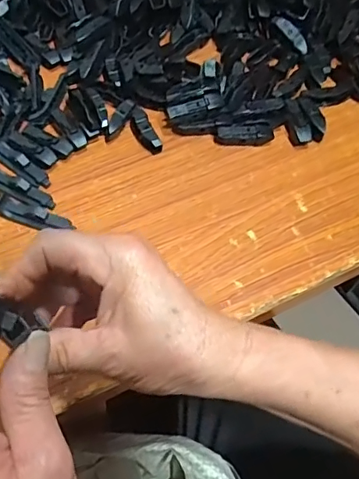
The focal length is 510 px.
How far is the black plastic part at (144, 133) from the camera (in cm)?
49.1
